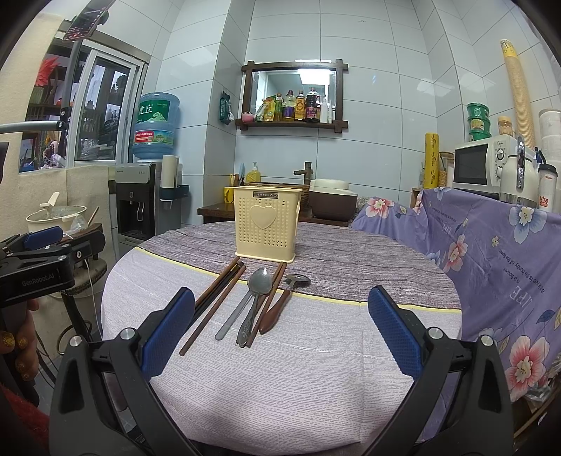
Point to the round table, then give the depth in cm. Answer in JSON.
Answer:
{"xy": [287, 379], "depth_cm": 16.5}

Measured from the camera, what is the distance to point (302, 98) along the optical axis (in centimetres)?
122.8

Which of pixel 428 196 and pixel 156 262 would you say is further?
pixel 428 196

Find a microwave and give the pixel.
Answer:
(480, 165)

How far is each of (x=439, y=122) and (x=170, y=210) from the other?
184.4 cm

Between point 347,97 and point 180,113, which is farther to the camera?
point 347,97

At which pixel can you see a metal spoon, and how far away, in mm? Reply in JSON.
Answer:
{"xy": [257, 286], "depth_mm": 318}

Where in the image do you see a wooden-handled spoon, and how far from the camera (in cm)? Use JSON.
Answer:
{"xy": [280, 303], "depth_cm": 28.4}

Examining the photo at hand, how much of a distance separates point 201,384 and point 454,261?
868 millimetres

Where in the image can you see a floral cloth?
(491,253)

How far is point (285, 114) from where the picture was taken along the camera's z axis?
1270mm

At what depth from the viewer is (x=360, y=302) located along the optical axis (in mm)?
306

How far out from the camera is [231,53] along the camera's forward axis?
109.9 cm

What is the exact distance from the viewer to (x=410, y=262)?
1.511ft

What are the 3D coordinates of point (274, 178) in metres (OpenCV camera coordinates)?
(-0.044, -0.332, 1.457)

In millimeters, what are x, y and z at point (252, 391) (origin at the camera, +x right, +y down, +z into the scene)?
(-25, 145, 148)

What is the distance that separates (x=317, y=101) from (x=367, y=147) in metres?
0.443

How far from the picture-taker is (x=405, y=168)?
125.3 centimetres

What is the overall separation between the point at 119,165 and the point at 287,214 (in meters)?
1.095

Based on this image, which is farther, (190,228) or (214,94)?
(214,94)

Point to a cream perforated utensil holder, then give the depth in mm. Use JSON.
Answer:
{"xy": [267, 223], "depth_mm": 443}

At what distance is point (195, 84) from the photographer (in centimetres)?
102.7

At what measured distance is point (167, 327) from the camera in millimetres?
74
